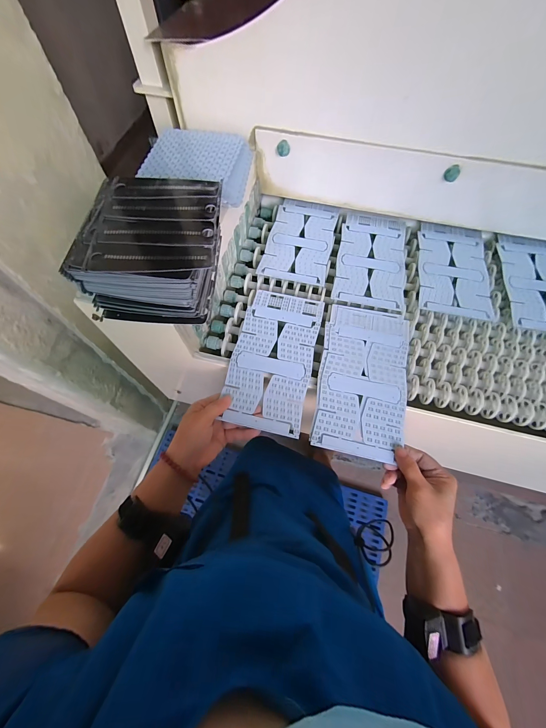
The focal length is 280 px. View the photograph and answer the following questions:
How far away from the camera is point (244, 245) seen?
23.17 inches

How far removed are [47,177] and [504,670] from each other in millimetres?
2009

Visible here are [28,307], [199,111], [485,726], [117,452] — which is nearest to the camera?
[485,726]

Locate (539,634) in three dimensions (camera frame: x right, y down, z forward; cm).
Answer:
(103.6, 105.2, 109.2)

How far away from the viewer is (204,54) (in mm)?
448

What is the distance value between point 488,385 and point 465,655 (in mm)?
349

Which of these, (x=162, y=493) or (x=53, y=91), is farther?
(x=53, y=91)

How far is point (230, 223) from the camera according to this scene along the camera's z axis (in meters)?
0.498

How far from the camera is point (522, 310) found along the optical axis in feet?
1.665

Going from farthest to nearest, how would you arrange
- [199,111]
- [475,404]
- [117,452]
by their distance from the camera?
[117,452] → [199,111] → [475,404]

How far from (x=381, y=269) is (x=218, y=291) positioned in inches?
12.27

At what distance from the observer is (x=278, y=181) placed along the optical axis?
1.918 ft

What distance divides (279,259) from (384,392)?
31.4cm

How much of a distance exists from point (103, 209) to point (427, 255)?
560mm

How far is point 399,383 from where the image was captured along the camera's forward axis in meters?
0.436

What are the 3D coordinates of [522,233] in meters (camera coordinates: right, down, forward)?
(0.507, -0.265, 0.579)

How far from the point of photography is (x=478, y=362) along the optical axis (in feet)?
1.544

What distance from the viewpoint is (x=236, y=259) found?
56.4 centimetres

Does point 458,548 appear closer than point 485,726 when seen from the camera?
No

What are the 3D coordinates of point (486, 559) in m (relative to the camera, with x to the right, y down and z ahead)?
(0.879, 0.810, 1.160)

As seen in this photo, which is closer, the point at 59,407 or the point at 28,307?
the point at 28,307

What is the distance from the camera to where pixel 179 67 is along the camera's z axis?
464mm

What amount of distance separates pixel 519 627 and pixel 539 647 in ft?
0.265
